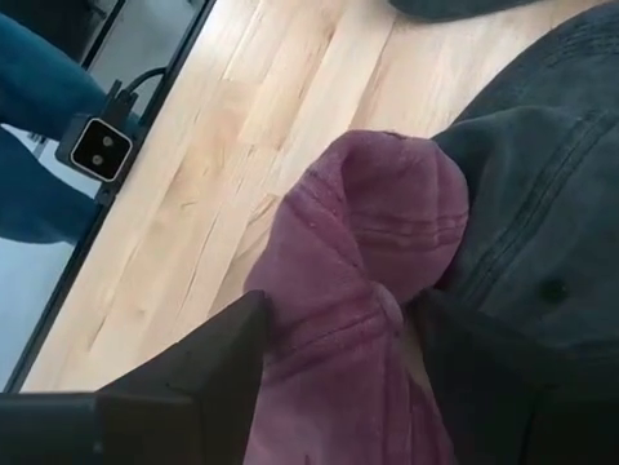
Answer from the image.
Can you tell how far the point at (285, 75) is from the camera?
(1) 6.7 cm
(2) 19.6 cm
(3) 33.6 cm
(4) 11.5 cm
(3) 33.6 cm
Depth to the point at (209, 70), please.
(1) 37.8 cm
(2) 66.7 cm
(1) 37.8 cm
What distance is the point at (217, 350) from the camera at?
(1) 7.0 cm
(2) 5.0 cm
(1) 7.0 cm
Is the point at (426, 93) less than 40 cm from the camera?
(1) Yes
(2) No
(1) Yes
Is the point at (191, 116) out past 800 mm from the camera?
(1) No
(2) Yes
(1) No
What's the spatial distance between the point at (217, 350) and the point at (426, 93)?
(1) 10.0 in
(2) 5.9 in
(1) 10.0 in
